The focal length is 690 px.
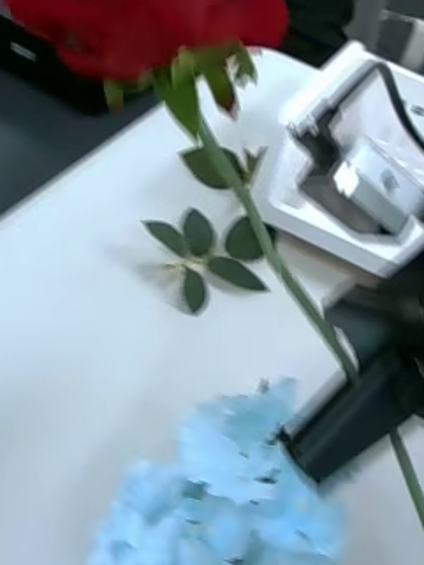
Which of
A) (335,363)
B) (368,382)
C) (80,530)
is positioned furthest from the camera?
(335,363)

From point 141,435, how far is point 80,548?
8.4 cm

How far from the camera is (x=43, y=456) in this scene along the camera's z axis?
1.506ft

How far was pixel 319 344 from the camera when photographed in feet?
1.918

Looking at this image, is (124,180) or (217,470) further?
(124,180)

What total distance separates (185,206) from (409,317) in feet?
1.411

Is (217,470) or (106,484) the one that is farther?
(106,484)

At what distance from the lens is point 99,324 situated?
548 mm

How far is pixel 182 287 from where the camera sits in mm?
595

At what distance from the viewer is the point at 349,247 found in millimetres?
635

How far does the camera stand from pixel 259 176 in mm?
645

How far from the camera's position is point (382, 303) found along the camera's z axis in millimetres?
290

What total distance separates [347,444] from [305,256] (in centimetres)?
38.6

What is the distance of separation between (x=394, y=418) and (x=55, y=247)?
377 mm

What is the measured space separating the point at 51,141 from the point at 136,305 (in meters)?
1.599

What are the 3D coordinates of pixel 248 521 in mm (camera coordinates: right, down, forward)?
(18, 108, 327)

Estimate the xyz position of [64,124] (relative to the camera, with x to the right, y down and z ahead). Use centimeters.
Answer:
(-45.2, -49.0, 212.4)

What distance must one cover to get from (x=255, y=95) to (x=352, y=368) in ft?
2.111

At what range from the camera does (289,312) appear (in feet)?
1.986

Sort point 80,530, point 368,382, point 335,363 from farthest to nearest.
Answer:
point 335,363, point 80,530, point 368,382

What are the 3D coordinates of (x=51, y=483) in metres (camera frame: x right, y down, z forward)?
(-0.097, 0.121, 0.448)

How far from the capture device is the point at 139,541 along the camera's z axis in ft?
1.118

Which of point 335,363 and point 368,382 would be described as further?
point 335,363
